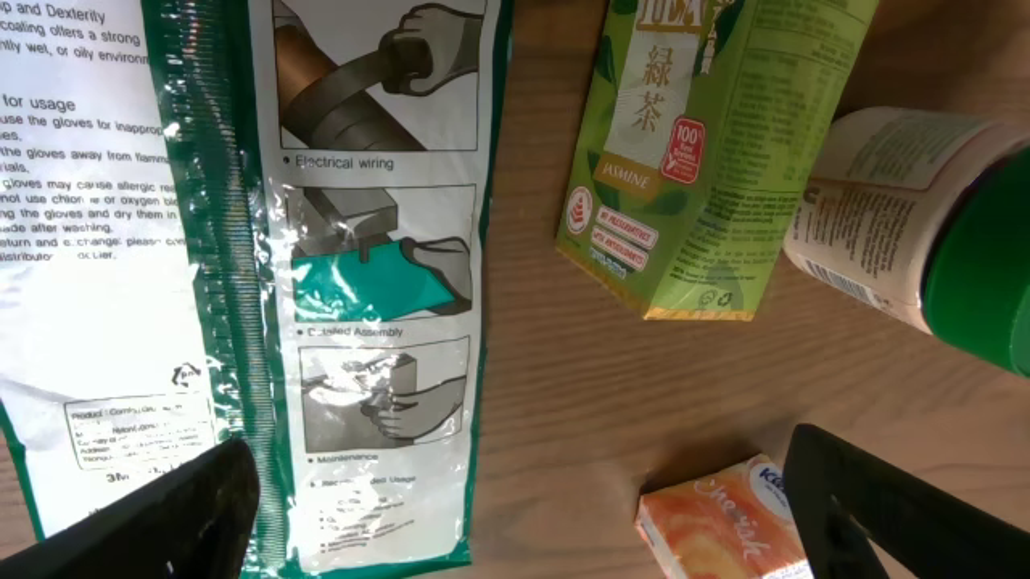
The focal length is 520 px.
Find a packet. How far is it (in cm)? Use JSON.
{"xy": [720, 71], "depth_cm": 11.6}
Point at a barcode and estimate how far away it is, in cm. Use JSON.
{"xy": [853, 288], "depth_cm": 17.4}
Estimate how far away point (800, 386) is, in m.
0.253
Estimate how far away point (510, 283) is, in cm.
18.0
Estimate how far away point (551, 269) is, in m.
0.182
